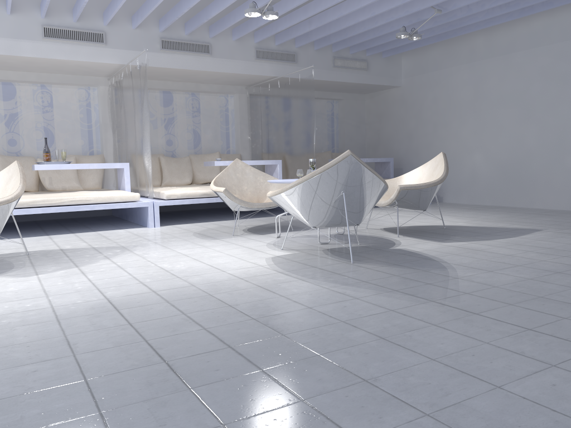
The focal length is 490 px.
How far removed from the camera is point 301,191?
3.41m

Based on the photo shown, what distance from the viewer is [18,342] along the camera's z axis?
194 centimetres

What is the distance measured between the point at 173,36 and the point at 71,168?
2.22 meters

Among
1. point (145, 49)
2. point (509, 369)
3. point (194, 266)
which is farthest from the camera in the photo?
point (145, 49)

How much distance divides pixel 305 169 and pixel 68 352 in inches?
209

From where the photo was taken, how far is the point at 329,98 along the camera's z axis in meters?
9.23

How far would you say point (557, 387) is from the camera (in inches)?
56.7

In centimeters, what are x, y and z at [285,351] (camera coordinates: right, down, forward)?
(0, 49, 177)

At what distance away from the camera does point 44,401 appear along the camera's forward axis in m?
1.44

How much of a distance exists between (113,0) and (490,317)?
17.5 feet

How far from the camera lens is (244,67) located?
715 cm

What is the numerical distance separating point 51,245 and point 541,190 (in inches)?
236

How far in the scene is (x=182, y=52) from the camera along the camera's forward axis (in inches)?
262

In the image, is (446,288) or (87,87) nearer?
(446,288)

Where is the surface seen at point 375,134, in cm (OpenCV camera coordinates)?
(171, -151, 940)

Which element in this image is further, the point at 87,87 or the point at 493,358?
the point at 87,87

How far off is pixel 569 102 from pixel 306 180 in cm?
464

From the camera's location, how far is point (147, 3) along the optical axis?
5679 mm

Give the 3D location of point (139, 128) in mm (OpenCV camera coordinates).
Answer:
(-1748, -1026, 5929)

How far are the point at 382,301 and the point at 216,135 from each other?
6351 millimetres

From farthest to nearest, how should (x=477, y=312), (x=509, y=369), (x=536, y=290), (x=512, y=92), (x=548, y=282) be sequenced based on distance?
(x=512, y=92)
(x=548, y=282)
(x=536, y=290)
(x=477, y=312)
(x=509, y=369)

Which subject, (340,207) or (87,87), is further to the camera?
(87,87)

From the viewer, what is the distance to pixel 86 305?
2.44 m
